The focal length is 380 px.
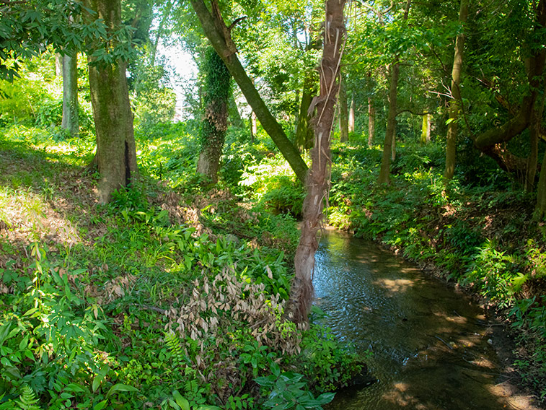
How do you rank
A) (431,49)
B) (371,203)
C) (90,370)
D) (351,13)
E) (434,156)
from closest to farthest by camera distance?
(90,370) < (351,13) < (431,49) < (371,203) < (434,156)

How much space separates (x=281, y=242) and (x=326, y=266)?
7.63 feet

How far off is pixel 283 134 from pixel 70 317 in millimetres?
5943

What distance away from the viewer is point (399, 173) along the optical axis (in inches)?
638

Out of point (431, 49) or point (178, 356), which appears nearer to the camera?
point (178, 356)

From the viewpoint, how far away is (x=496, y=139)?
9.47 meters

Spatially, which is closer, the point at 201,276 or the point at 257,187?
the point at 201,276

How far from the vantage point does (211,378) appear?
146 inches

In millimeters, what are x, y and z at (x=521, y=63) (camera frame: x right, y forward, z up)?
(5635, 8542, 3216)

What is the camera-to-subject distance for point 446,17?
11165 millimetres

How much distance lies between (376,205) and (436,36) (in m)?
6.27

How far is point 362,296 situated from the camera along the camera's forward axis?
7.56m

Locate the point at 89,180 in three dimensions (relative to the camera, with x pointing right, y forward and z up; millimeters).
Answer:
(-3224, 6659, 424)

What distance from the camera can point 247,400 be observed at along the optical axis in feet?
12.1

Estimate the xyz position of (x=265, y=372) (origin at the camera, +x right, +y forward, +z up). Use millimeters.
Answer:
(-86, 4080, -1823)

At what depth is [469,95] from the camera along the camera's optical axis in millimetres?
10776

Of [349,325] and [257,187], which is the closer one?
[349,325]

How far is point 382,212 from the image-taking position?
12458 millimetres

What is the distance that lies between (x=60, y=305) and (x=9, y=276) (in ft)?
2.64

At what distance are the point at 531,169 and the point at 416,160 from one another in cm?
737

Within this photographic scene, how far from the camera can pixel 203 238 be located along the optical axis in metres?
5.50

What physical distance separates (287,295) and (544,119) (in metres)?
8.32

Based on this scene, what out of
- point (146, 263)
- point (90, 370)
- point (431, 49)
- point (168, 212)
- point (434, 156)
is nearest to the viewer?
point (90, 370)
